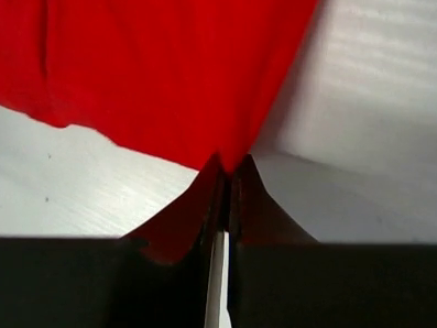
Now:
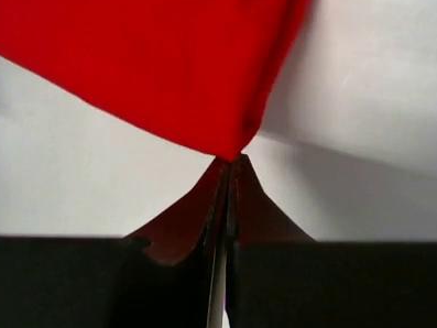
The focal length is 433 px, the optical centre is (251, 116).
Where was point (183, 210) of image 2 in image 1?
on the gripper
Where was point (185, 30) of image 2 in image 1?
out of view
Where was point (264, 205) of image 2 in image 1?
on the gripper
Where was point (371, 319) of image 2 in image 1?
on the gripper
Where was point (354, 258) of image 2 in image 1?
on the gripper
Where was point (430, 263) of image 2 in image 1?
on the gripper
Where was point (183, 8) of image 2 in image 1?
out of view
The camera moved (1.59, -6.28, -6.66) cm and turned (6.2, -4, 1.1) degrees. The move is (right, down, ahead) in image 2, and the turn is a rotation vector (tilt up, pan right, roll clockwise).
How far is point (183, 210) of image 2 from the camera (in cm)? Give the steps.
In image 1: it moves with the camera, so can't triangulate
Estimated depth ≈ 9.4 cm
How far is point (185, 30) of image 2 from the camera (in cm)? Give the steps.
In image 1: out of view, so can't triangulate
Estimated depth ≈ 18.0 cm
